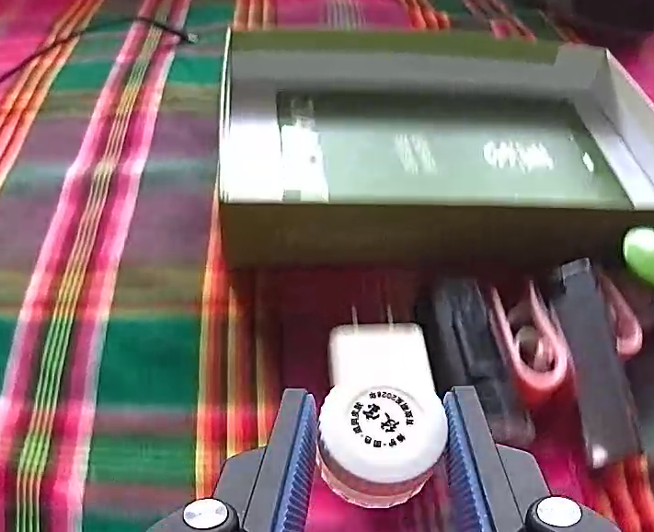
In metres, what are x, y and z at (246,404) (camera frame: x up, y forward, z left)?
(-0.047, 0.187, 0.028)

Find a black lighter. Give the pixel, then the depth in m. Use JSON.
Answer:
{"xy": [472, 348], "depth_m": 0.184}

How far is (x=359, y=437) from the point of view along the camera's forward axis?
0.11 metres

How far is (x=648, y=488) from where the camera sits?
172mm

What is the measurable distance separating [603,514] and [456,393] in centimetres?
10.4

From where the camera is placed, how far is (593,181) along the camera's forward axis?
0.28 meters

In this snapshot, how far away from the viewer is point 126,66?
0.32m

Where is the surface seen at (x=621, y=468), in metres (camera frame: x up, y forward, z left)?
(-0.075, 0.177, -0.106)

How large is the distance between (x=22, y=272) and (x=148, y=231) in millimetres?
59

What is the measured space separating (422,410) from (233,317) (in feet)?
0.37

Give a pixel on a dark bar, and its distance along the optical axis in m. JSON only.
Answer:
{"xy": [596, 371], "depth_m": 0.185}

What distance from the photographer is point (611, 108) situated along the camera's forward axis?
31.9 cm

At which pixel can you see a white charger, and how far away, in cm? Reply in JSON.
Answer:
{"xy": [375, 362], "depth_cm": 18.1}

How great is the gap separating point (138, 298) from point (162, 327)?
0.02 metres

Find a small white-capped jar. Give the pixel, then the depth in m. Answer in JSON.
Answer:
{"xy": [382, 433], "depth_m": 0.109}

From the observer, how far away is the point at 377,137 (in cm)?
28.8

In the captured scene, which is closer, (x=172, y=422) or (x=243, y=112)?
(x=172, y=422)

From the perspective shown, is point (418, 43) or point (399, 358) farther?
point (418, 43)

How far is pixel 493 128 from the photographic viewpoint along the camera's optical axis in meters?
0.30

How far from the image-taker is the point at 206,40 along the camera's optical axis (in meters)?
0.35

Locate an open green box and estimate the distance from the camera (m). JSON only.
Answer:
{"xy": [449, 150], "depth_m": 0.285}

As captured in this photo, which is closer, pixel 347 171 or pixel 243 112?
pixel 347 171
